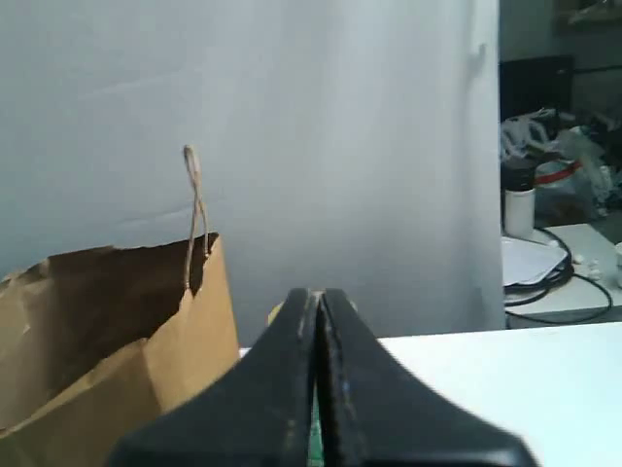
<question>Work out how far pixel (362, 27) is from the camera's viewpoint. Report lengths in inches. Tell me briefly.</question>
<answer>Pixel (362, 27) is at a depth of 30.1 in.</answer>
<question>Which is nearest the camera out of the brown paper bag at (107, 370) and pixel (192, 301)? Use a full sentence.</question>
<answer>Of the brown paper bag at (107, 370) and pixel (192, 301), the camera is closer to the brown paper bag at (107, 370).</answer>
<question>Between pixel (508, 359) and pixel (493, 84), how much farther out is the latter, in inches? Use a full sentence.</question>
<answer>Along the optical axis, pixel (493, 84) is offset behind pixel (508, 359) by 5.2 in.</answer>
<question>Does the camera see pixel (557, 387) at a greater distance than pixel (117, 28)? Answer yes or no.</question>
<answer>No.</answer>
<question>how far is it the brown paper bag at (107, 370) to pixel (557, 387)
Report lengths in inches. Use a full sentence.</question>
<answer>Pixel (557, 387) lies at a distance from the brown paper bag at (107, 370) of about 20.0 in.</answer>
<question>Compute the depth of pixel (440, 70) in camera coordinates. Report lengths in inches. Use a full sentence.</question>
<answer>From where the picture was taken, pixel (440, 70) is about 30.0 in away.</answer>
<question>distance pixel (362, 27) and pixel (440, 70)
Report lengths in inches. Use a full sentence.</question>
<answer>Pixel (440, 70) lies at a distance from pixel (362, 27) of about 5.5 in.</answer>
